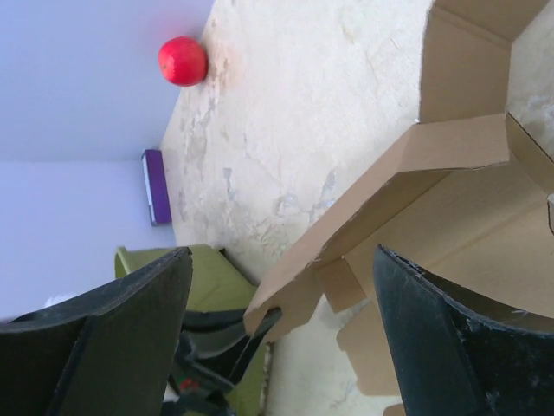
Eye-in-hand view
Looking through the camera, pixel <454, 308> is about 80 mm away.
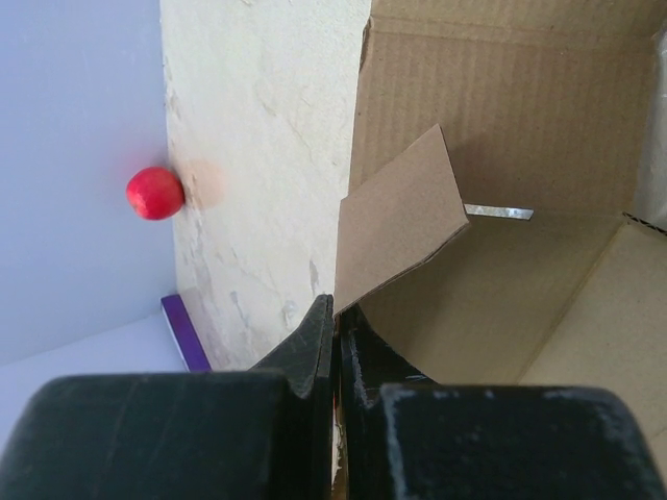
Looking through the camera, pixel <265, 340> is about 509 mm away.
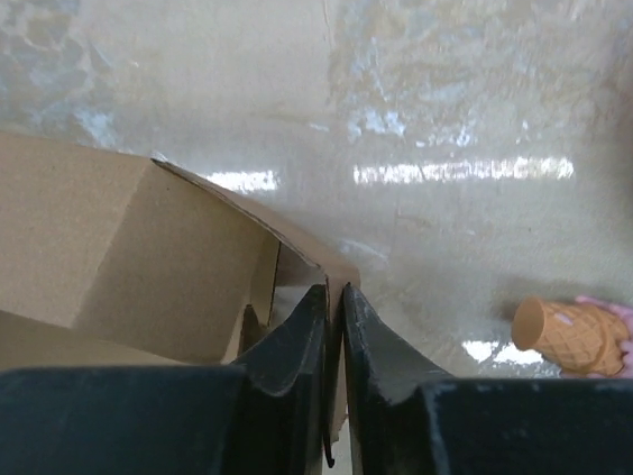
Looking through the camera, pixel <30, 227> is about 135 mm away.
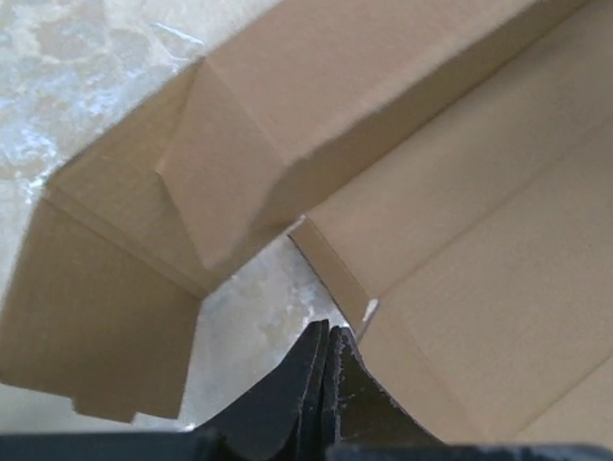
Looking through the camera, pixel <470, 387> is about 221 mm away.
